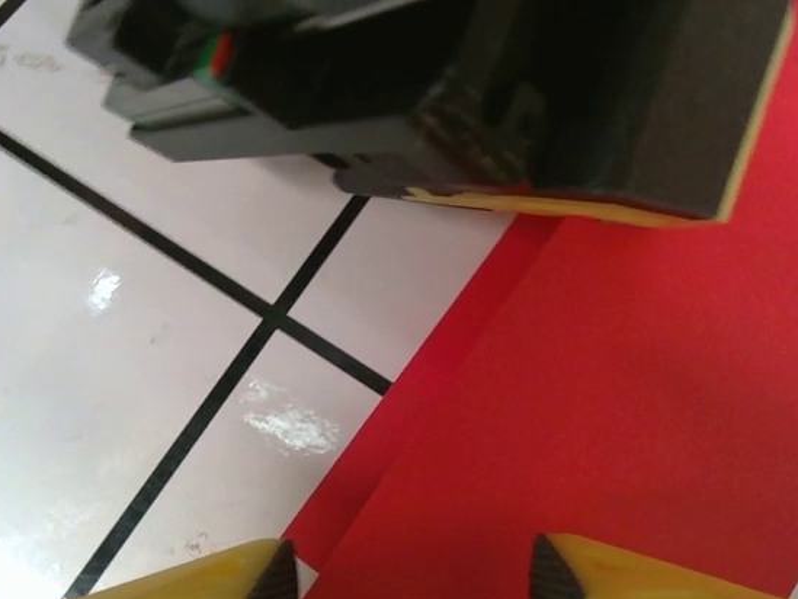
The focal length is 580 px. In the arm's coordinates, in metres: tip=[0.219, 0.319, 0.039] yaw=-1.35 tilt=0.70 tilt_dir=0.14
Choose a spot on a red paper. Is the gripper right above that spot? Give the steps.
Red paper: pixel (333, 508)
Where the gripper would land: (404, 549)
Error right in the picture ≈ -0.015 m
Error up in the picture ≈ 0.010 m
Picture right, in the arm's axes = (cos(yaw), sin(yaw)) = (cos(-1.35), sin(-1.35)) = (0.219, -0.976)
Picture up, in the arm's axes = (-sin(yaw), cos(yaw)) = (0.976, 0.219)
Move = error right × picture right + error up × picture up = -0.015 × (0.219, -0.976) + 0.010 × (0.976, 0.219) = (0.006, 0.017) m
Goal = tip + move = (0.219, 0.319) + (0.006, 0.017) = (0.225, 0.336) m
Distance to move = √(0.006² + 0.017²) = 0.018 m
Lined up (within 0.02 m)? 0.018 < 0.02, so yes
